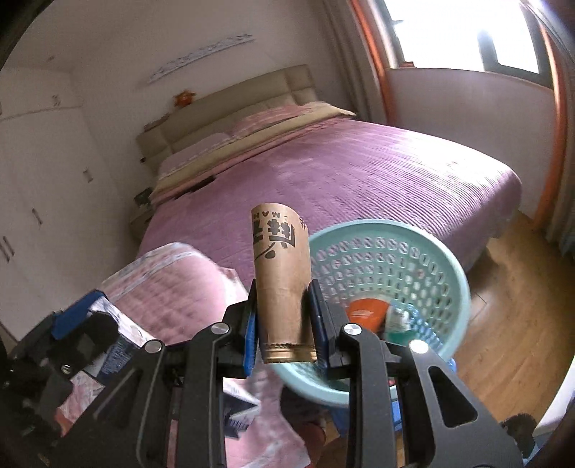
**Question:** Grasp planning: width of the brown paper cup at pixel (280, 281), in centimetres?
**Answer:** 2.9

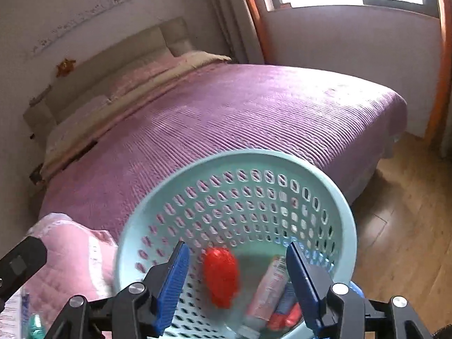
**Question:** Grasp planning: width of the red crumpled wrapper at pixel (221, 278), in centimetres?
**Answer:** 6.0

